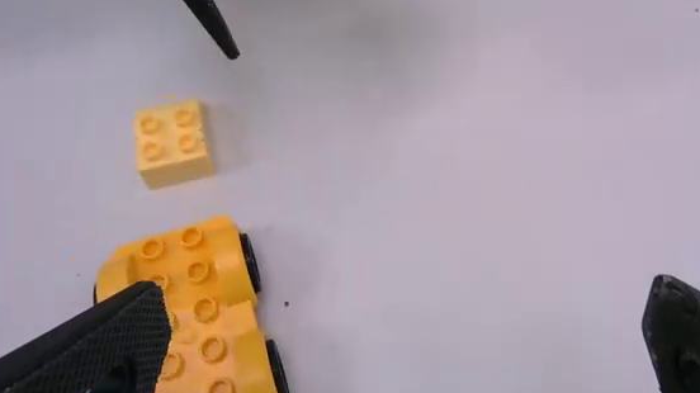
wrist cam up-down from the gripper axis to the wheel at 277,367 = Down: 9.7 cm
the yellow block at 173,151 left-right offset from the gripper axis = Left: 11.1 cm
the wheel at 277,367 along-axis distance ahead of gripper = 6.2 cm
the wheel at 277,367 left/right of gripper = Left
depth of the yellow block at 173,151 = 23.9 cm
